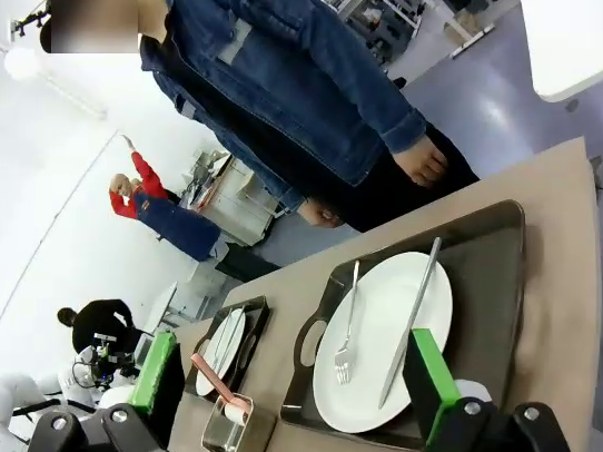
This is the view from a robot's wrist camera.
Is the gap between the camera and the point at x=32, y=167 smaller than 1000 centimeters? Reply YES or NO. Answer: YES
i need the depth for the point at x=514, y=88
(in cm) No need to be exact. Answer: roughly 198 centimeters
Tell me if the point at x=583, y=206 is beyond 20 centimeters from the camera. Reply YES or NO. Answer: YES
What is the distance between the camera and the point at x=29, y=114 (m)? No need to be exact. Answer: roughly 4.46 meters
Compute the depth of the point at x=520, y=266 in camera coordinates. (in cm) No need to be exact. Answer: roughly 38 centimeters
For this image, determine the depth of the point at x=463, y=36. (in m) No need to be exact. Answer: roughly 2.57 meters
